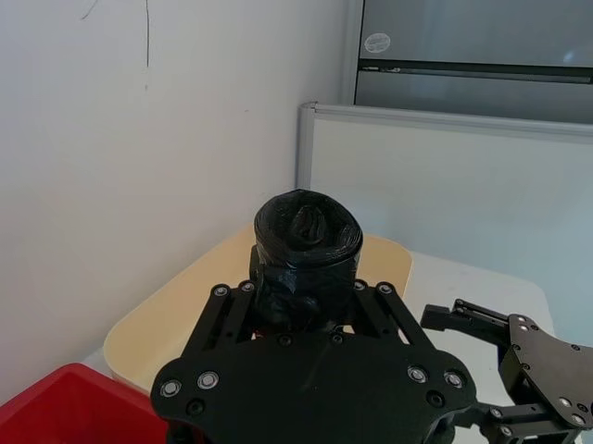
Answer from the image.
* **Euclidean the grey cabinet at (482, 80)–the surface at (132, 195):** 90.3 centimetres.
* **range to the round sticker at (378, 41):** 100.1 centimetres.
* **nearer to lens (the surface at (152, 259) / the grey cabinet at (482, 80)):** The surface at (152, 259).
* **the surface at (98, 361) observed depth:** 42.5 centimetres.
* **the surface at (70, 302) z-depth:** 39.9 centimetres.
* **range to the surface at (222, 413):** 11.0 centimetres.
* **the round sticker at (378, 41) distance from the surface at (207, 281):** 83.1 centimetres.
